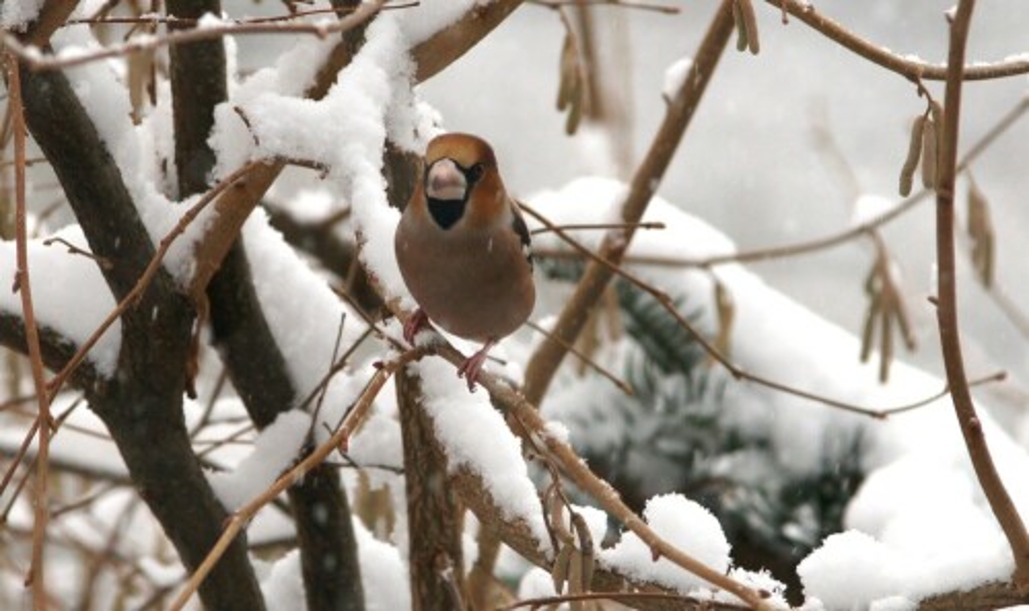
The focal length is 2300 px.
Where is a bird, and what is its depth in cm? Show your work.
Pixel: (466, 249)
Edges: (451, 132), (474, 389)
Span in pixels = sqrt((474 - 451)^2 + (389 - 132)^2) = 258 px
True span ≈ 17.1 cm
Depth = focal length * true span / span in pixels = 2300 * 17.1 / 258 = 152.4 cm
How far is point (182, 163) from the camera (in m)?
1.722
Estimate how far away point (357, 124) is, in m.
1.382
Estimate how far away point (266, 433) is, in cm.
177.6
